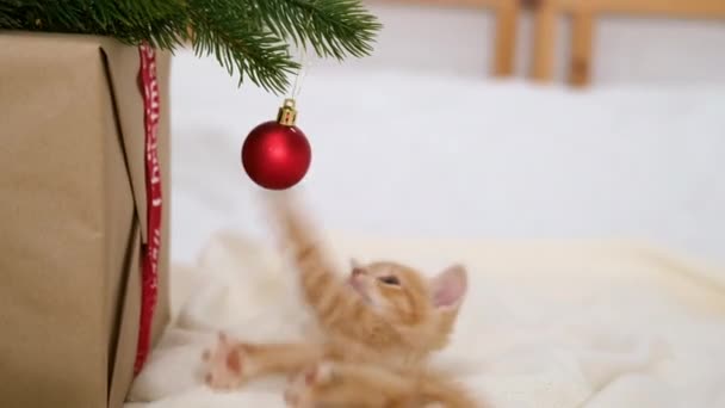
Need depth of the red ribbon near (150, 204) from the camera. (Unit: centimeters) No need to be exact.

76 centimeters

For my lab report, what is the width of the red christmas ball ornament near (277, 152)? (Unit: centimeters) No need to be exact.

4 centimeters

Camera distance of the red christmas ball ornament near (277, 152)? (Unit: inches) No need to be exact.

28 inches

